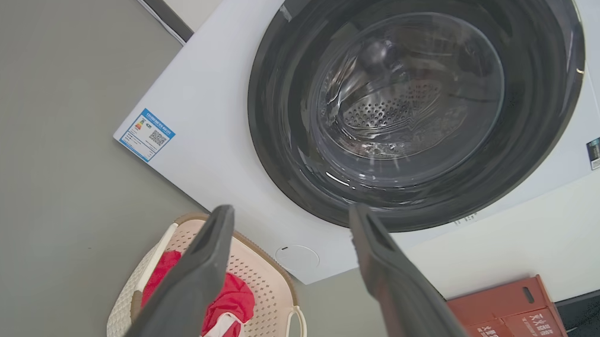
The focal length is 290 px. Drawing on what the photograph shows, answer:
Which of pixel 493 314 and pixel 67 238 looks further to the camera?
pixel 493 314

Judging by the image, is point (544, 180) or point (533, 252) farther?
point (533, 252)

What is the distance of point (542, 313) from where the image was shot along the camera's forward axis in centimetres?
124.9

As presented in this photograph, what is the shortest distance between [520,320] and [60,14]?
1979 mm

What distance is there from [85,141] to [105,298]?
0.30 m

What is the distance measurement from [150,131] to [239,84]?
8.37 inches

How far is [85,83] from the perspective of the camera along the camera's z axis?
1.983ft

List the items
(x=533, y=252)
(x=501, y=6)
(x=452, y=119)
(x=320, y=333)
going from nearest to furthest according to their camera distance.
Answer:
(x=501, y=6)
(x=452, y=119)
(x=320, y=333)
(x=533, y=252)

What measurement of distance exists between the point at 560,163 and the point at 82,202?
825 millimetres

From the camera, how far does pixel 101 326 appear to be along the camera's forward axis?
1.379 ft

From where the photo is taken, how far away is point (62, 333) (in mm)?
382

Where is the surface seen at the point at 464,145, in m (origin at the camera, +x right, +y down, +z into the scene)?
(0.285, -0.040, 0.505)

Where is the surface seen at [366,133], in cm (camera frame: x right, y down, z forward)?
(12.0, -6.4, 53.2)

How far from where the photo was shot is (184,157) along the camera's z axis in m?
0.57

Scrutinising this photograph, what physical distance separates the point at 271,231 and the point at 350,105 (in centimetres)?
34.6

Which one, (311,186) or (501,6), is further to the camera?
(311,186)

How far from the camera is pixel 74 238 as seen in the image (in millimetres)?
451

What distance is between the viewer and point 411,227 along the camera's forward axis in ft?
1.90

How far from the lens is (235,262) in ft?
1.85

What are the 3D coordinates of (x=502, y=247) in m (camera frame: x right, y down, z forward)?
(0.869, 0.343, 1.240)

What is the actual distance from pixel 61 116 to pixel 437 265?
147.0cm

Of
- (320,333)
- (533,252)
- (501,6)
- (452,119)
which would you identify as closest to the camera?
(501,6)

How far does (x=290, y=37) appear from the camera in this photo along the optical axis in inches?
15.45
